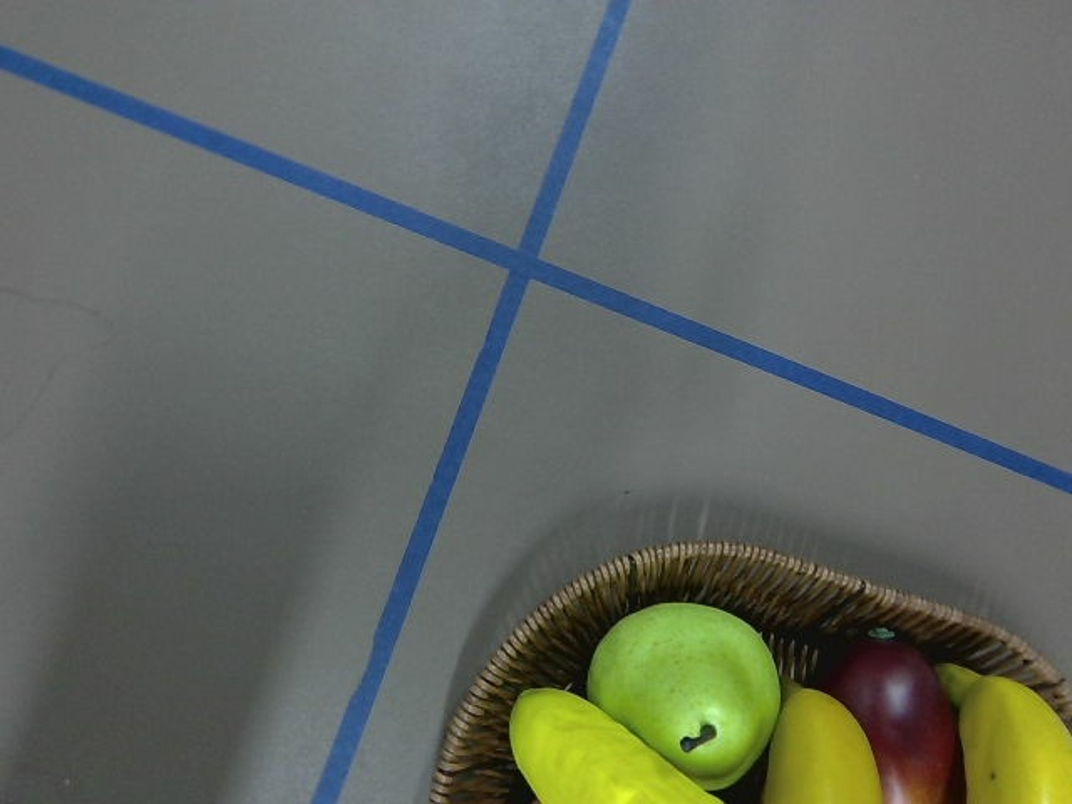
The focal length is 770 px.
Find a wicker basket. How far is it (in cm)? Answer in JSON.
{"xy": [806, 607], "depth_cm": 34.1}
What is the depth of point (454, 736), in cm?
29.6
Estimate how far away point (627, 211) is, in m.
0.376
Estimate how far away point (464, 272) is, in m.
0.358
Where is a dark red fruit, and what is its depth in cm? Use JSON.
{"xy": [883, 679], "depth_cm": 31.7}
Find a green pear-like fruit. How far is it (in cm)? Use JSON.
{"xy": [682, 674], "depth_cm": 28.3}
